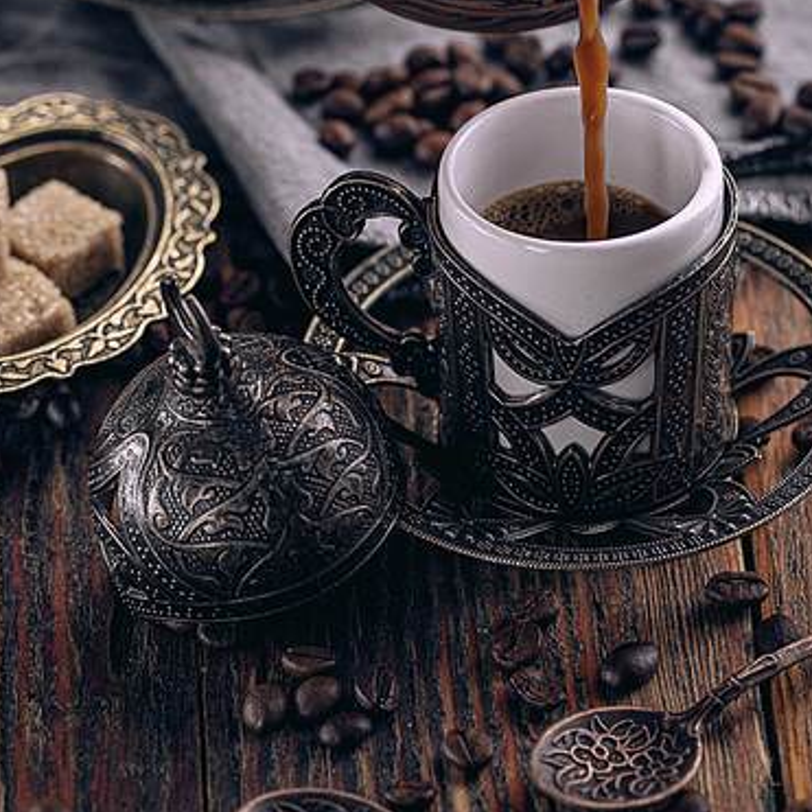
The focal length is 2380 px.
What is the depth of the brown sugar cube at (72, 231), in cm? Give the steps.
Edge pixels: (25, 194), (119, 270)
Physical size ≈ 2.9 cm
Apparent size = √((119 − 25)² + (270 − 194)²) = 121 px
Distance from the camera = focal length × physical size / apparent size = 2380 × 2.9 / 121 = 57.0 cm
